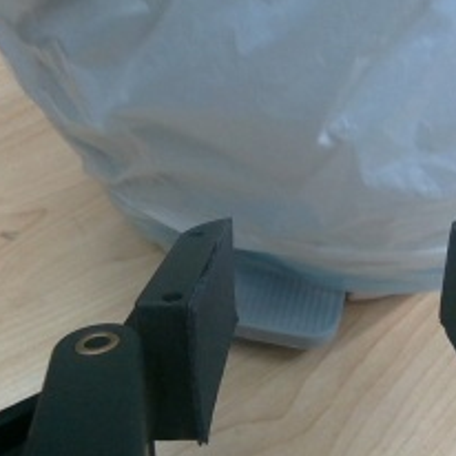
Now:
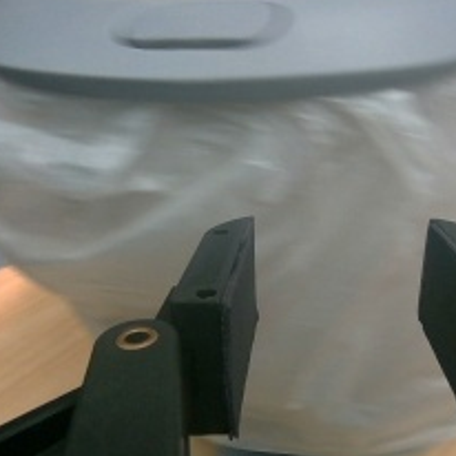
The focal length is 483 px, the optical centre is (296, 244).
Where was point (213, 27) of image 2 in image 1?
out of view
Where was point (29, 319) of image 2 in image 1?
out of view
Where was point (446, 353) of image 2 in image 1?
on the gripper
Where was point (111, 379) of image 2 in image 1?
on the gripper
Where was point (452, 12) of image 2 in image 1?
out of view
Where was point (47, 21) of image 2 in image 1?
out of view
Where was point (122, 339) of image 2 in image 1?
on the gripper
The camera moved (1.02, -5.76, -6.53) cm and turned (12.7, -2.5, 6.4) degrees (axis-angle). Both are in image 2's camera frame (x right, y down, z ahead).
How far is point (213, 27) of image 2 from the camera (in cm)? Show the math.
In image 1: out of view, so can't triangulate
Depth by eye ≈ 11.6 cm
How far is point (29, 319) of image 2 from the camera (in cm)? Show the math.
In image 1: out of view, so can't triangulate
Depth by eye ≈ 38.0 cm
